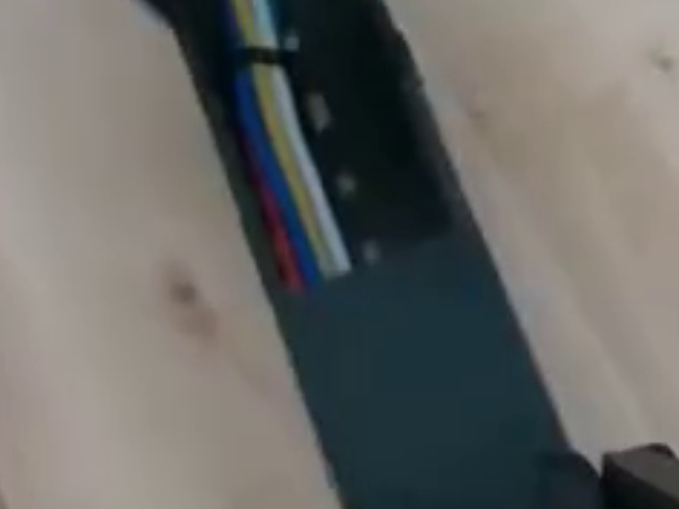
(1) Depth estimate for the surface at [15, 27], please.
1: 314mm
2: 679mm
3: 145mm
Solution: 1
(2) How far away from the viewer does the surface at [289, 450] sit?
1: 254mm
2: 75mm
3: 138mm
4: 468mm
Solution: 1
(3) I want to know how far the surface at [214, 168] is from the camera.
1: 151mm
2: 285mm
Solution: 2
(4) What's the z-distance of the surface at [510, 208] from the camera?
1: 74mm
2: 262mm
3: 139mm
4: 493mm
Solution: 2
